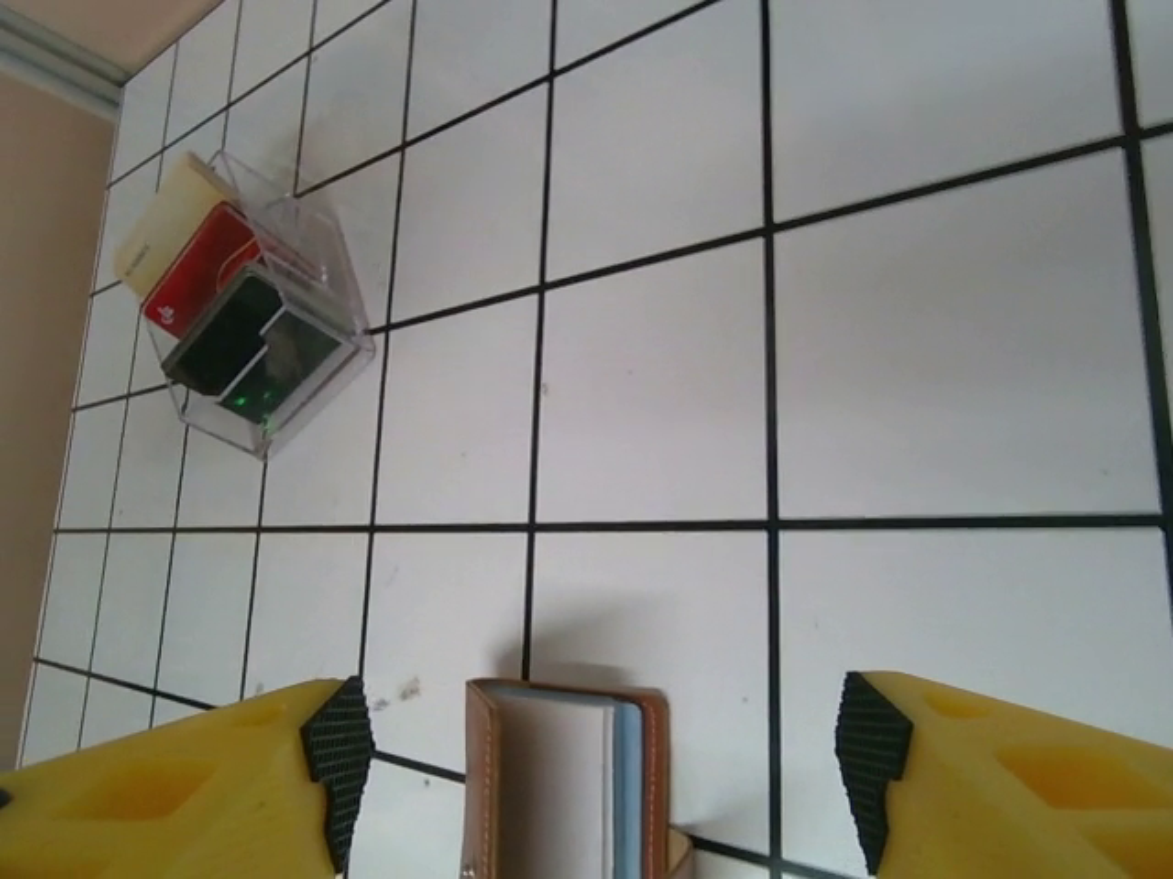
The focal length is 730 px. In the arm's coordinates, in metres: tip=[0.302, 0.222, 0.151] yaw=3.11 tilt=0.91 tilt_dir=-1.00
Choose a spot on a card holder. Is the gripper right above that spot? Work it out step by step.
Card holder: pixel (666, 852)
Spot straight below the gripper: (895, 664)
Offset right in the picture ≈ -0.074 m
Offset up in the picture ≈ -0.058 m
Picture right, in the arm's axes = (cos(yaw), sin(yaw)) = (cos(3.11), sin(3.11)) = (-1.000, 0.032)
Picture up, in the arm's axes = (-sin(yaw), cos(yaw)) = (-0.032, -1.000)
Move = offset right × picture right + offset up × picture up = -0.074 × (-1.000, 0.032) + (-0.058) × (-0.032, -1.000) = (0.076, 0.056) m
Target = tip + move = (0.302, 0.222) + (0.076, 0.056) = (0.378, 0.278) m
Length of the move = √(0.076² + 0.056²) = 0.094 m
Lined up (within 0.02 m)? 0.094 ≥ 0.02, so no
